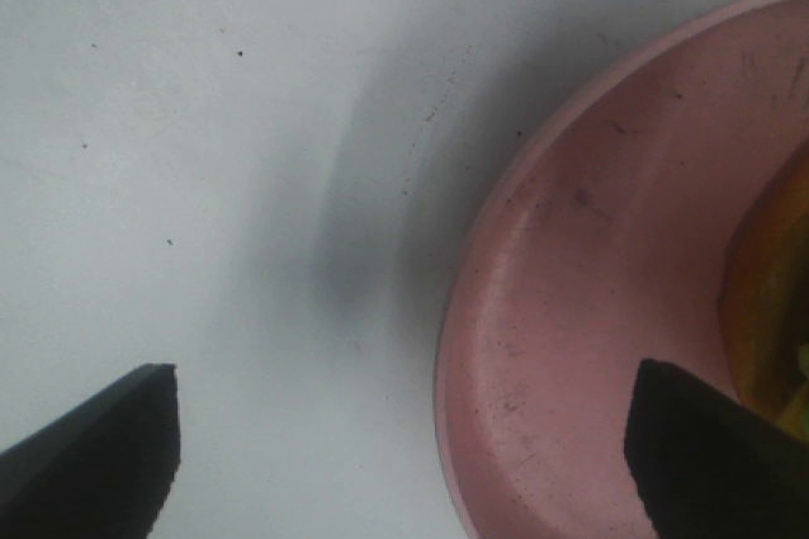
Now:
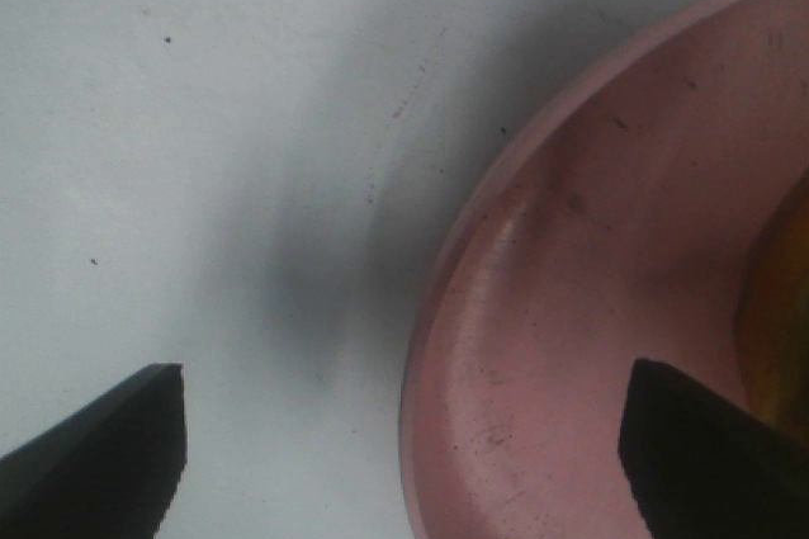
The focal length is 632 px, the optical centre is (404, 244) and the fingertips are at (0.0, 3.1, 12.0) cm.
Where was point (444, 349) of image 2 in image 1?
[468, 324]
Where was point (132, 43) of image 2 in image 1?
[209, 56]
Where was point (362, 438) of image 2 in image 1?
[393, 401]
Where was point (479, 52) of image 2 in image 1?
[500, 66]
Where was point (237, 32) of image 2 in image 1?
[298, 48]
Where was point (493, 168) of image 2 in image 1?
[511, 165]
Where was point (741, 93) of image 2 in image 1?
[720, 103]
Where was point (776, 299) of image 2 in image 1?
[753, 281]
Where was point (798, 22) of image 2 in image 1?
[768, 44]
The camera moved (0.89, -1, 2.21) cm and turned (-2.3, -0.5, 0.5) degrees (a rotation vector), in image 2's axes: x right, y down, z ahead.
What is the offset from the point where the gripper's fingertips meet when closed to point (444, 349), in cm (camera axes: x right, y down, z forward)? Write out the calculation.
Match in image 1: (468, 324)
Lens distortion: small
Corrected for the turn = (468, 324) rotated by (2.3, 0.5, -0.5) degrees = (474, 298)
Shift in y = 298 - 349 = -51 px
Pixels from centre = 298 - 244 = 54 px
Depth = (focal length * move down - pixels from centre * move ahead) / shift = (632 * (-1) - 54 * 2.21) / (-51) = (-632 - 119.34) / (-51) = -751.34 / (-51) = 14.7 cm
Right of the camera = (x - centre x) * depth / focal length = (444 - 404) * 14.7 / 632 = 0.9 cm
Down from the camera = (y - centre y) * depth / focal length = (349 - 244) * 14.7 / 632 = 2.4 cm
From the fingertips = (right, down, depth) - fingertips = (0.9, 2.4, 14.7) - (0.0, 3.1, 12.0) = (0.9, -0.7, 2.7) cm
Would closing now pinch that exact spot? no
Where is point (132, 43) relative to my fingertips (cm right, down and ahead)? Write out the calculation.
Match in image 1: (209, 56)
Lens distortion: small
Corrected for the turn = (209, 56) rotated by (2.3, 0.5, -0.5) degrees = (211, 30)
Shift in x = 211 - 132 = 79 px
Pixels from centre = 211 - 404 = -193 px
Depth = (focal length * move right - pixels from centre * move ahead) / shift = (632 * 0.89 - (-193) * 2.21) / 79 = (562.48 - (-426.53)) / 79 = 989.01 / 79 = 12.5 cm
Right of the camera = (x - centre x) * depth / focal length = (132 - 404) * 12.5 / 632 = -5.4 cm
Down from the camera = (y - centre y) * depth / focal length = (43 - 244) * 12.5 / 632 = -4.0 cm
From the fingertips = (right, down, depth) - fingertips = (-5.4, -4.0, 12.5) - (0.0, 3.1, 12.0) = (-5.4, -7.1, 0.5) cm
Would closing now pinch that exact spot? no
